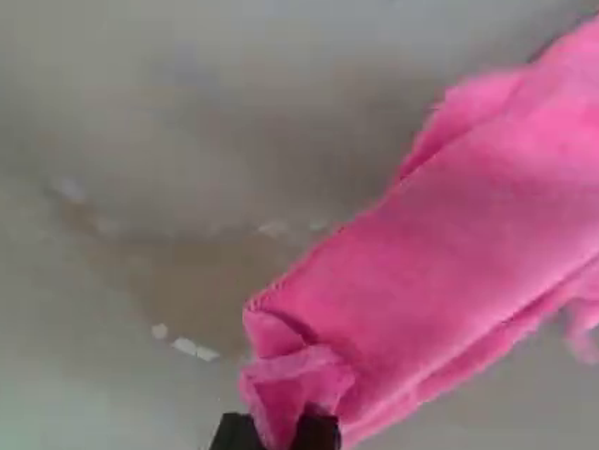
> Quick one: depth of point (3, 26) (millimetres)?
276 millimetres
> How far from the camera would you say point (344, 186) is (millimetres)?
279 millimetres
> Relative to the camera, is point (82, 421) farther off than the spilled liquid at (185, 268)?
Yes
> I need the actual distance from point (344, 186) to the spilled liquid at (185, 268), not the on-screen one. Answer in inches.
4.1 inches
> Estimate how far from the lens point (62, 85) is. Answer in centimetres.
28.2 centimetres
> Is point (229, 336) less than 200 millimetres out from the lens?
No
